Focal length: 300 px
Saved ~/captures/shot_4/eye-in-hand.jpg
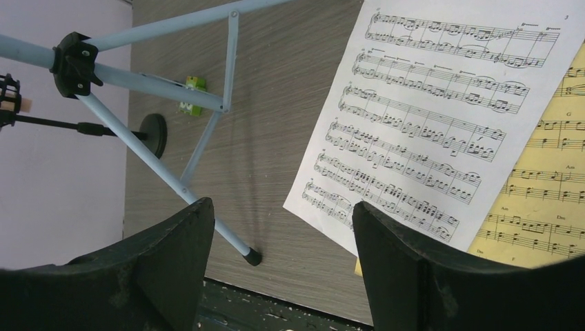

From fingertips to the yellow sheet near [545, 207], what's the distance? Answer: ~22.7 centimetres.
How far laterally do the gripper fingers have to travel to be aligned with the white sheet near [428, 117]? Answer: Right by 14.4 centimetres.
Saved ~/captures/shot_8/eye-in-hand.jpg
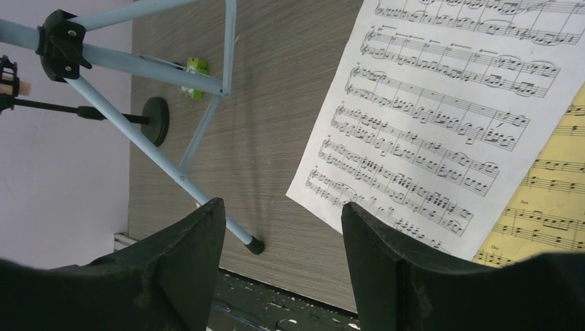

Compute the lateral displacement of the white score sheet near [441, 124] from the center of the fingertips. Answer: Right by 14.5 centimetres.
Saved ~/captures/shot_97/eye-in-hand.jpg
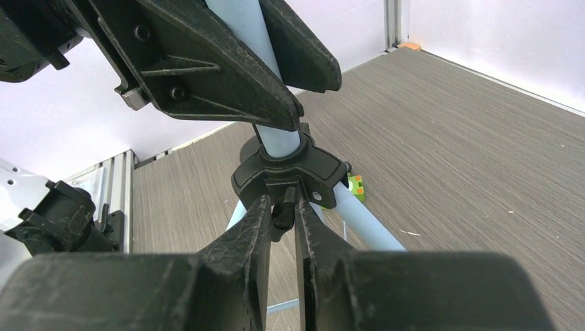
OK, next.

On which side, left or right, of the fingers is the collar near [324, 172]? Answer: Right.
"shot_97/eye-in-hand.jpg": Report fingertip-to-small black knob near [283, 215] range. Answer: ~0.8 centimetres.
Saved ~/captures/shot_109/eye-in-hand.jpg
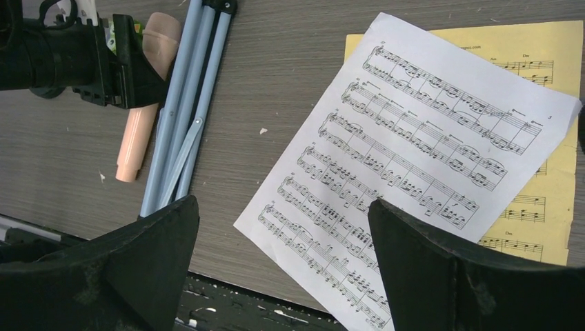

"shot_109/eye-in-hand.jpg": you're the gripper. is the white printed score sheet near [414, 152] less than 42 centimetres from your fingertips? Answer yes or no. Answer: Yes.
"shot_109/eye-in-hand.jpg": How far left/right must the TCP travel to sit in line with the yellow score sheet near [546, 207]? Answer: Right by 22.8 centimetres.
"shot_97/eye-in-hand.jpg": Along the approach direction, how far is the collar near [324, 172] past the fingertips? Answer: ~0.9 centimetres.
